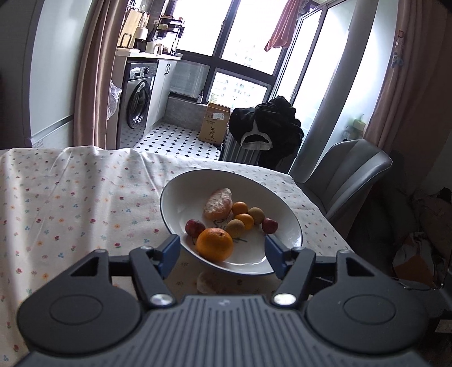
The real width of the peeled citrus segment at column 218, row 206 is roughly 0.040 m.
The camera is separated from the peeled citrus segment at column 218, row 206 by 0.304 m.
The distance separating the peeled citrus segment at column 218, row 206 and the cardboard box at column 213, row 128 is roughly 2.180 m.
